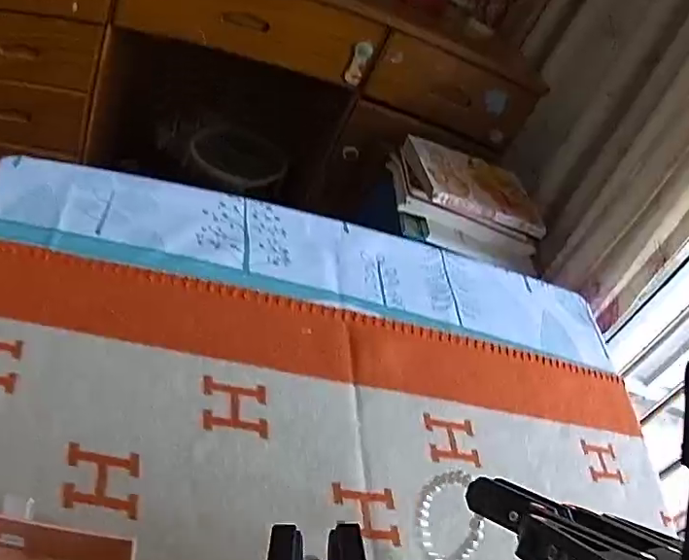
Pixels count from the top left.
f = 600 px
How far is the spot at [80, 317] to the spot at [280, 133]? Report lengths in centimetres. Number only.
Answer: 113.9
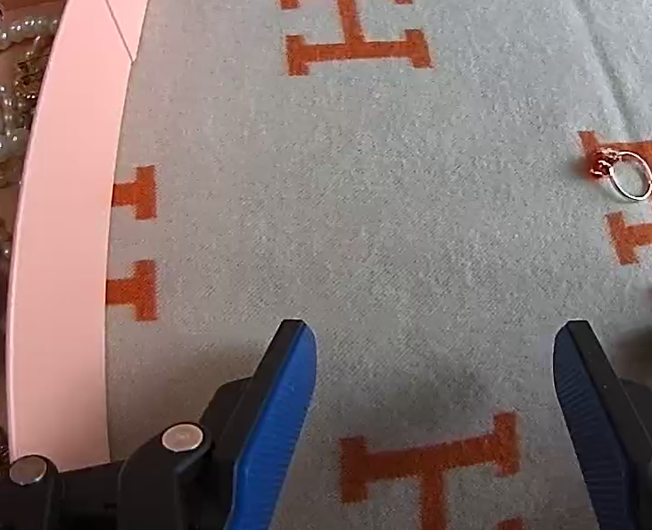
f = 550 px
How far is the spot at [630, 261] to the spot at [557, 4]? Report lengths in centimetres. Number only.
Answer: 10.0
